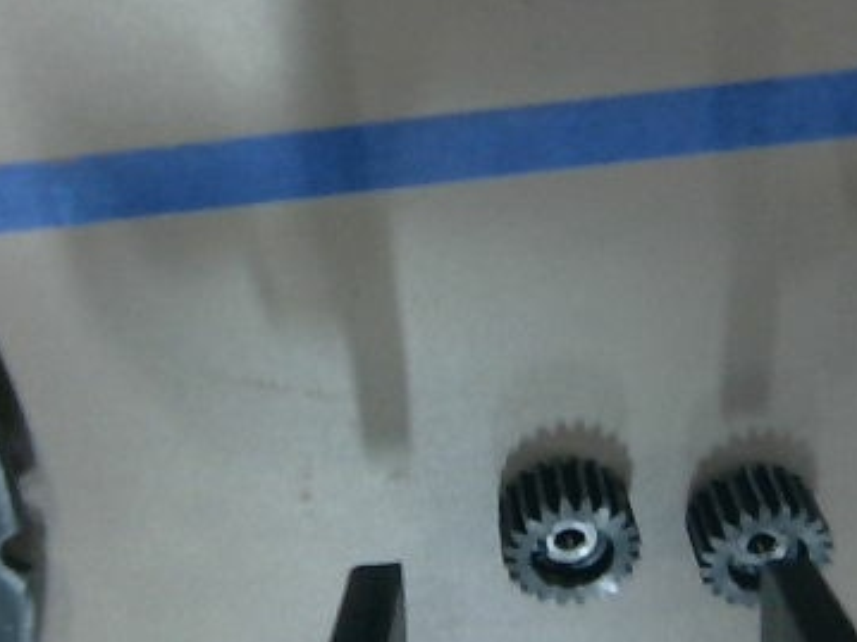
How broad is the gear @ 566,514? Answer in a sentence. It measures about 2.1 cm.
